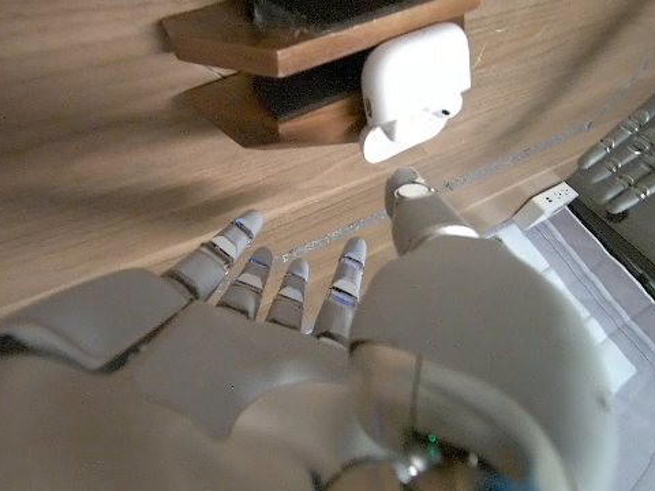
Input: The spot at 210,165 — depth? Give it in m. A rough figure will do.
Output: 0.20 m
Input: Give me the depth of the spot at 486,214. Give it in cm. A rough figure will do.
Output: 71 cm
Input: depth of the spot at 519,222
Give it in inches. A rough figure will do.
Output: 34 in
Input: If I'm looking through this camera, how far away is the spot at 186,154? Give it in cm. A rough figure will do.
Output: 19 cm
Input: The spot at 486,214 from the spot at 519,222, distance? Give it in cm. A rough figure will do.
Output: 21 cm
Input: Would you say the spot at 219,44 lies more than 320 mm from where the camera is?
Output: no
